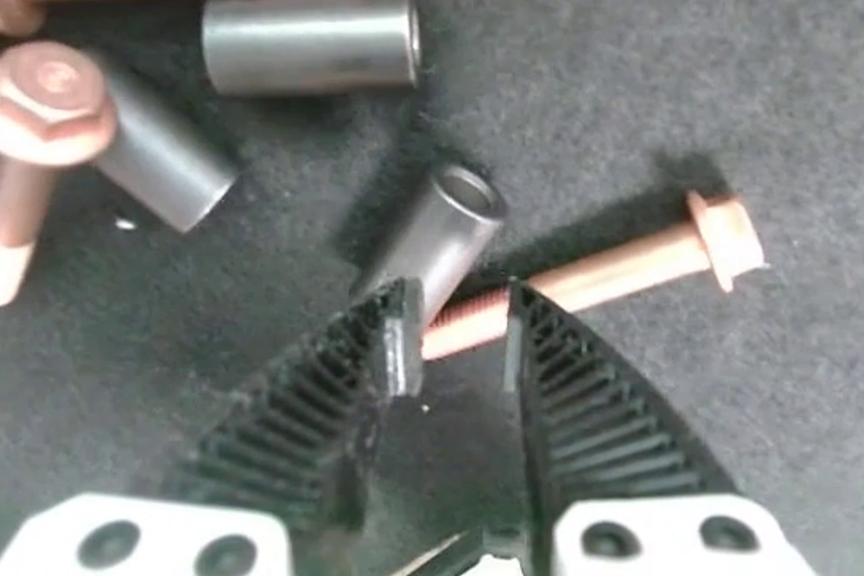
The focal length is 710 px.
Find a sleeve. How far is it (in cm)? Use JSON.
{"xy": [443, 229], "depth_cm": 13.8}
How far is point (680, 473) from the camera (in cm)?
8.7
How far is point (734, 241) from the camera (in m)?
0.137
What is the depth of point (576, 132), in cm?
14.0
